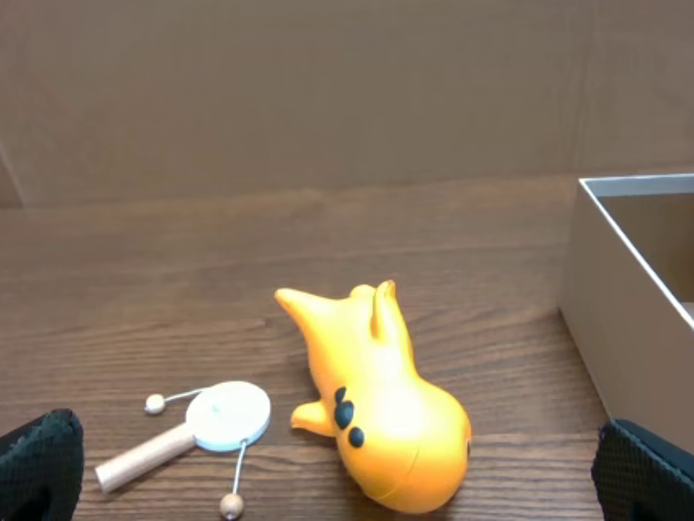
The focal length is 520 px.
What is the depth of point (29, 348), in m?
0.398
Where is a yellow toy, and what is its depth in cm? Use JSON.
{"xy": [394, 418], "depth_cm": 23.6}
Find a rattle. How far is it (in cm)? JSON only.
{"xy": [230, 409], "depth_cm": 31.3}
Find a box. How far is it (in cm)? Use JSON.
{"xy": [654, 227], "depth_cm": 34.4}
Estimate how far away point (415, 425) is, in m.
0.235
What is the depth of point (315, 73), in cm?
54.6
